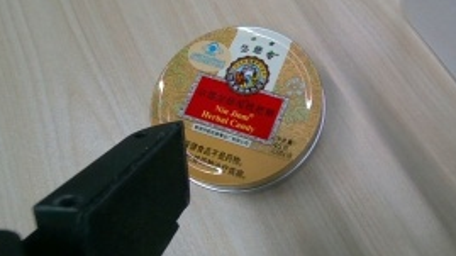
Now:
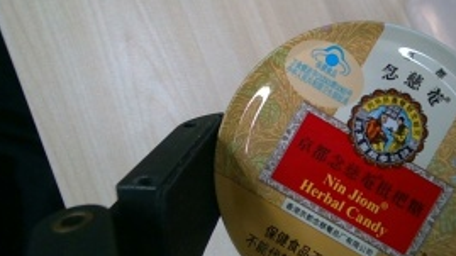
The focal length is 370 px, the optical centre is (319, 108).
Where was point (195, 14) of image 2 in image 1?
[155, 56]
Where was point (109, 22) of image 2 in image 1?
[49, 79]
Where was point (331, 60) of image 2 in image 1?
moved
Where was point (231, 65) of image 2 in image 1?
hidden
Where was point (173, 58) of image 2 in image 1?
[127, 109]
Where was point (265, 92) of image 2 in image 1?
moved
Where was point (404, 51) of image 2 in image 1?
moved
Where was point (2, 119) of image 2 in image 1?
out of view
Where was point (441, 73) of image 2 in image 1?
moved
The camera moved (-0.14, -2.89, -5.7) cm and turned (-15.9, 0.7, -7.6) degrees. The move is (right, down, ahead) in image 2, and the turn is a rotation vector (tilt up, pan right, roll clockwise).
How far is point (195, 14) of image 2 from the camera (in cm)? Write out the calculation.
Same point in image 1: (155, 56)
Lens distortion: small
Corrected for the turn = (155, 56) rotated by (15.9, -0.7, 7.6) degrees = (150, -81)
Parallax in y = -81 - 14 = -95 px
Pixels from centre = -81 - 108 = -189 px
Depth = (focal length * move down - pixels from centre * move ahead) / parallax = (370 * (-2.89) - (-189) * (-5.7)) / (-95) = (-1069.3 - 1077.3) / (-95) = -2146.6 / (-95) = 22.6 cm
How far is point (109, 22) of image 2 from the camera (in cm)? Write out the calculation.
Same point in image 1: (49, 79)
Lens distortion: small
Corrected for the turn = (49, 79) rotated by (15.9, -0.7, 7.6) degrees = (34, -70)
Parallax in y = -70 - 22 = -92 px
Pixels from centre = -70 - 108 = -178 px
Depth = (focal length * move down - pixels from centre * move ahead) / parallax = (370 * (-2.89) - (-178) * (-5.7)) / (-92) = (-1069.3 - 1014.6) / (-92) = -2083.9 / (-92) = 22.7 cm
